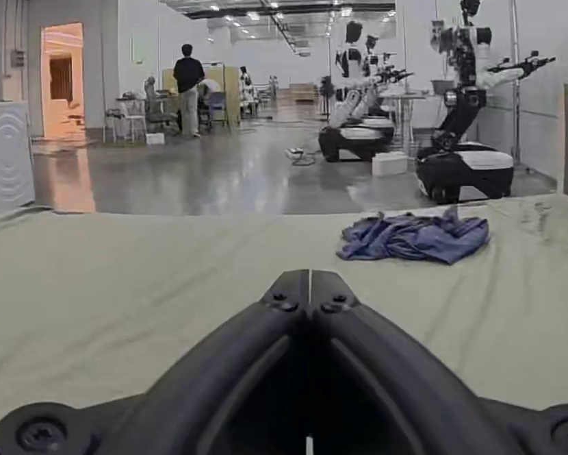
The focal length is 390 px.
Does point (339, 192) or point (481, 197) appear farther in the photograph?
point (339, 192)

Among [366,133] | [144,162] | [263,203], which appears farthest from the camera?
[144,162]

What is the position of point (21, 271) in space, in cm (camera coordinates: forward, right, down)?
(78.3, -59.7, 13.9)

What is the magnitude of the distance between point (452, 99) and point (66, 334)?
269.2 centimetres

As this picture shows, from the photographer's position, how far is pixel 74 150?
5.626 m

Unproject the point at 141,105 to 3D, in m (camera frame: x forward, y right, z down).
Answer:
(6.658, -2.675, -2.130)

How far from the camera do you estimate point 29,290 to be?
0.705 meters

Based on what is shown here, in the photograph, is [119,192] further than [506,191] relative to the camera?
Yes

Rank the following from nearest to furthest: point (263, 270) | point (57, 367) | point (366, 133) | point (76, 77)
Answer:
point (57, 367) → point (263, 270) → point (366, 133) → point (76, 77)

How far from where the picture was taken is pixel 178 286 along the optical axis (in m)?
0.771

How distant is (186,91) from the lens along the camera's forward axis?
656.0cm

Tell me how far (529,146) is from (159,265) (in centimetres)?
332.0

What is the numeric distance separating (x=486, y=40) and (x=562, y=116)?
4.631ft

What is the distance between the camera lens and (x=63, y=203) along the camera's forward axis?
2998 millimetres

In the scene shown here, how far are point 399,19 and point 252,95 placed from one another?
3.206 meters

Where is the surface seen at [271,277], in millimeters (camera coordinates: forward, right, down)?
(803, -26, 104)

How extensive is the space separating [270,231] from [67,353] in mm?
636

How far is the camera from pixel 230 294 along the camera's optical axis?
0.744 m

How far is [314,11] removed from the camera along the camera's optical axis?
22.676ft

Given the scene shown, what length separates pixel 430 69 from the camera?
549.6cm

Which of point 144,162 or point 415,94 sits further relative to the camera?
point 144,162

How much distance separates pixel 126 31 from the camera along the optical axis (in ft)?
21.145

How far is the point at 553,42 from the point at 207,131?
19.828 feet
